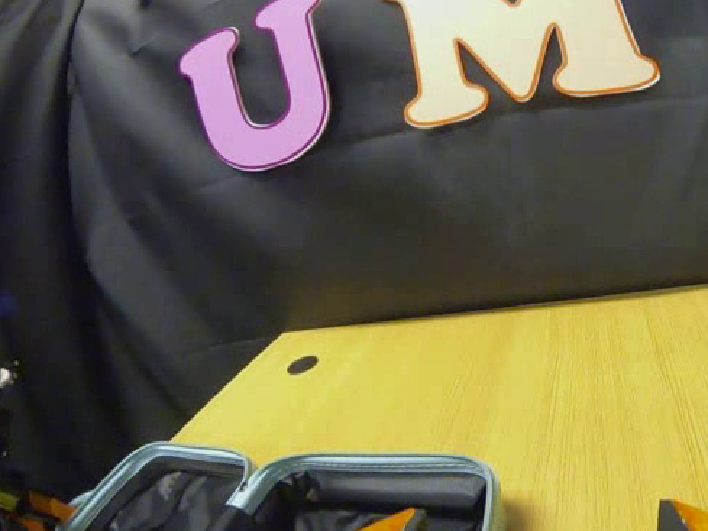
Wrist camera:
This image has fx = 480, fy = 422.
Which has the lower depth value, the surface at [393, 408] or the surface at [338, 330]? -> surface at [393, 408]
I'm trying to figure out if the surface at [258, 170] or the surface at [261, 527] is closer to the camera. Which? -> surface at [261, 527]
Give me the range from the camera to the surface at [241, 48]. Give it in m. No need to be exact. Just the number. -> 0.68
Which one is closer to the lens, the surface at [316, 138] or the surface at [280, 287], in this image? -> surface at [316, 138]
